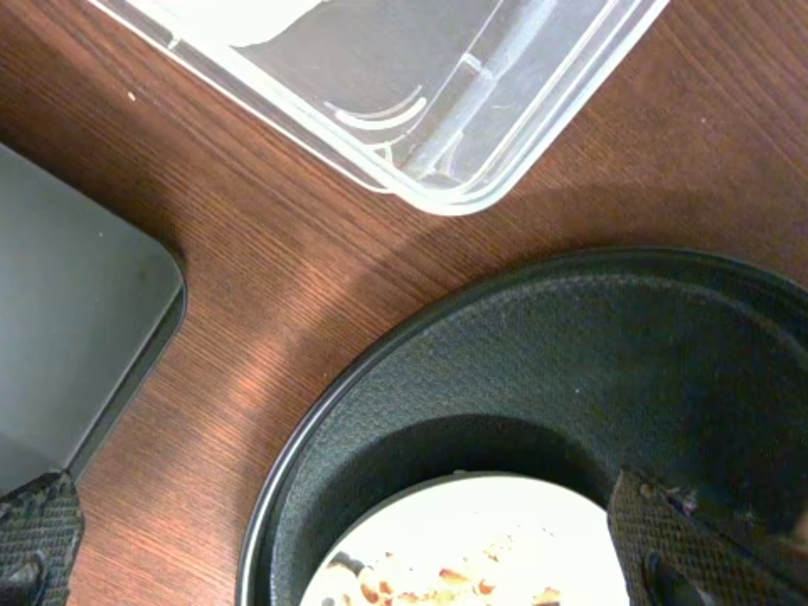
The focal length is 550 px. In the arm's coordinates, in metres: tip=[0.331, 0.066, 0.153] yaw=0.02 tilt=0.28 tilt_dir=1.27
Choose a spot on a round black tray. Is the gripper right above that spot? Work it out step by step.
Round black tray: at (653, 361)
Going straight down, the gripper lands at: (317, 308)
Error right in the image ≈ 0.169 m
Error up in the image ≈ -0.028 m
Image right, in the arm's axes = (cos(yaw), sin(yaw)) = (cos(0.02), sin(0.02)) = (1.000, 0.020)
Image up, in the arm's axes = (-sin(yaw), cos(yaw)) = (-0.020, 1.000)
Move = error right × image right + error up × image up = 0.169 × (1.000, 0.020) + (-0.028) × (-0.020, 1.000) = (0.170, -0.025) m
New position = tip + move = (0.331, 0.066) + (0.170, -0.025) = (0.501, 0.041) m
Distance to move = √(0.170² + (-0.025)²) = 0.172 m
Lined up (within 0.02 m)? 0.172 ≥ 0.02, so no
